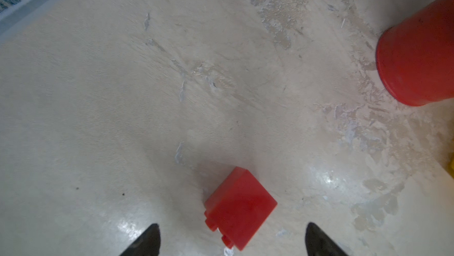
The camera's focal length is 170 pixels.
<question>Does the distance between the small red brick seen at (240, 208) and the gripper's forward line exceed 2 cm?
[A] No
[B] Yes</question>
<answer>[A]</answer>
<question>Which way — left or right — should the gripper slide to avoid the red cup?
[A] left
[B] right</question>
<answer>[A]</answer>
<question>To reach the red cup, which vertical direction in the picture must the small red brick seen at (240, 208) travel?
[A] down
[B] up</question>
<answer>[B]</answer>
